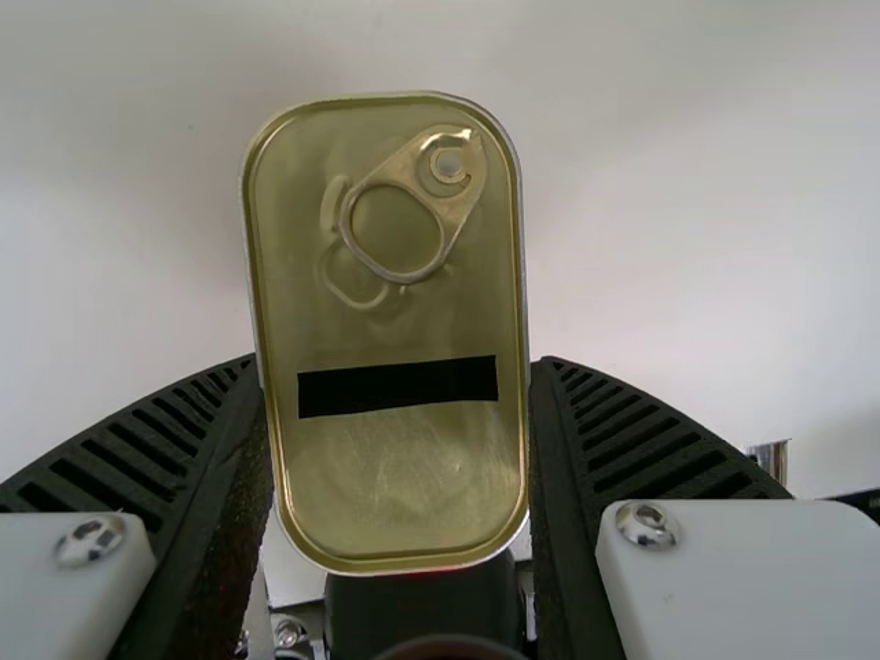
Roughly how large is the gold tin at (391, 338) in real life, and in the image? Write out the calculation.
Actual size ≈ 10.0 cm
Edges: (374, 97), (409, 571)
Size in the image = sqrt((409 - 374)^2 + (571 - 97)^2) = 475 px
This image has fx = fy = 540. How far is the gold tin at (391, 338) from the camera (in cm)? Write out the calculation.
Distance = focal length * actual size / size in the image = 540 * 10.0 / 475 = 11.4 cm
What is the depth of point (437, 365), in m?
0.113
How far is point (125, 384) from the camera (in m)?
0.226
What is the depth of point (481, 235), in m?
0.110
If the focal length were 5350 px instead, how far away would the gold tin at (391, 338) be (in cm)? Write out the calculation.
Distance = focal length * actual size / size in the image = 5350 * 10.0 / 475 = 112.6 cm
